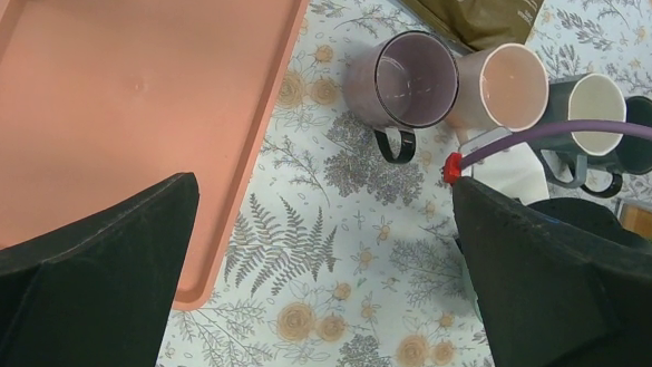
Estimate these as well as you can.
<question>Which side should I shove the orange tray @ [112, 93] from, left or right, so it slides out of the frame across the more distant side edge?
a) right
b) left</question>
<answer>b)</answer>
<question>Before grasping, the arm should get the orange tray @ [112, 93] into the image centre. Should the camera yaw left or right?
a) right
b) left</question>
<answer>b)</answer>
